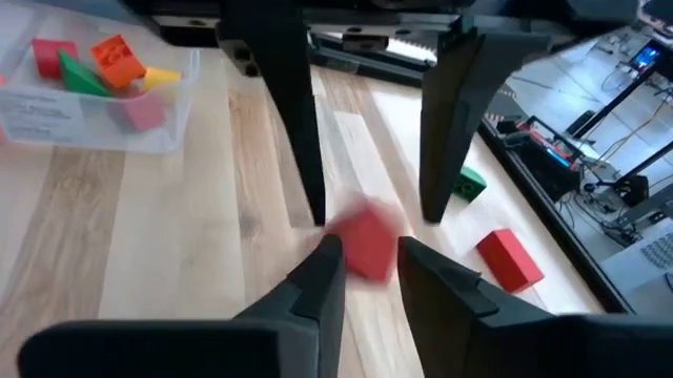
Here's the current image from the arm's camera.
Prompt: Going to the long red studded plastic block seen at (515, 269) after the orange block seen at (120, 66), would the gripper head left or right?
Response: Right.

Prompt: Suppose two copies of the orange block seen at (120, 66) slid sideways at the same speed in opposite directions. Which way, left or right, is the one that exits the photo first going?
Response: Left.

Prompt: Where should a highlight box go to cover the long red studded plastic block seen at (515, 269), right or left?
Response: Right.

